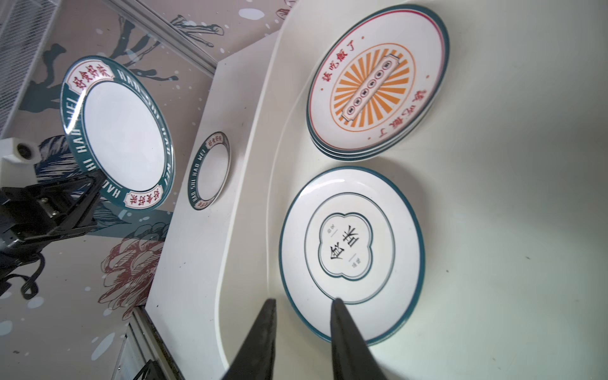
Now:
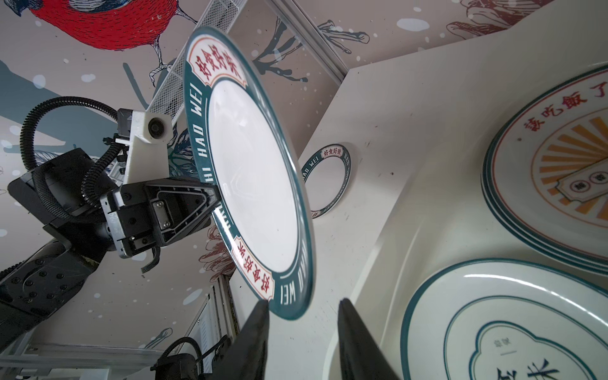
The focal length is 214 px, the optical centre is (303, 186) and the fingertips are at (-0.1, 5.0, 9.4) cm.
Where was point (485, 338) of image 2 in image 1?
[323, 231]
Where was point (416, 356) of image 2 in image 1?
[289, 268]
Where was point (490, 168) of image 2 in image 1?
[309, 114]
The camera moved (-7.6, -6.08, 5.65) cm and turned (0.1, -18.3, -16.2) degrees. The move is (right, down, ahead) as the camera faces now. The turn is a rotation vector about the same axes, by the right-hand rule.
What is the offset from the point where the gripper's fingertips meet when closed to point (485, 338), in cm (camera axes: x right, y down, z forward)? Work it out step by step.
Match in image 1: (323, 231)
Lens distortion: small
Corrected for the turn = (323, 231) rotated by (-0.1, 18.3, 16.2) degrees = (381, 249)
Shift in x = 381 - 485 = -104 px
Pixels from centre = 381 - 303 = 78 px
Depth = (focal length * move right - pixels from centre * move ahead) / shift = (214 * (-7.6) - 78 * 5.65) / (-104) = (-1626.4 - 440.7) / (-104) = -2067.1 / (-104) = 19.9 cm
Right of the camera: about 17.1 cm
Down from the camera: about 13.3 cm
Offset = (right, down, depth) - fingertips = (17.1, 13.3, 19.9) - (-0.1, 5.0, 9.4) = (17.2, 8.3, 10.5) cm
If I closed now, would that point be between the fingertips? no
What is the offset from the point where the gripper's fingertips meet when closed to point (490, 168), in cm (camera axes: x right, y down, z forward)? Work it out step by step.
Match in image 1: (309, 114)
Lens distortion: small
Corrected for the turn = (309, 114) rotated by (-0.1, 18.3, 16.2) degrees = (402, 124)
Shift in x = 402 - 490 = -88 px
Pixels from centre = 402 - 303 = 99 px
Depth = (focal length * move right - pixels from centre * move ahead) / shift = (214 * (-7.6) - 99 * 5.65) / (-88) = (-1626.4 - 559.35) / (-88) = -2185.75 / (-88) = 24.8 cm
Right of the camera: about 21.8 cm
Down from the camera: about -2.0 cm
Offset = (right, down, depth) - fingertips = (21.8, -2.0, 24.8) - (-0.1, 5.0, 9.4) = (21.9, -7.0, 15.4) cm
If I closed now, would that point be between the fingertips? no
